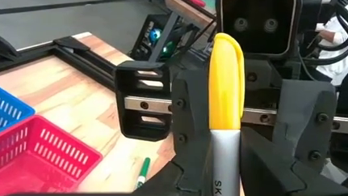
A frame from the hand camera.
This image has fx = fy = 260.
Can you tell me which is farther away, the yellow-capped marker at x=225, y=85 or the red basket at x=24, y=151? The red basket
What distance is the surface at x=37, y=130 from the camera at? Around 38.5 centimetres
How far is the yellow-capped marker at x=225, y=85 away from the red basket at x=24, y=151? Around 37.8 centimetres
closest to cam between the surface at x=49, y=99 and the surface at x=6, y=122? The surface at x=6, y=122
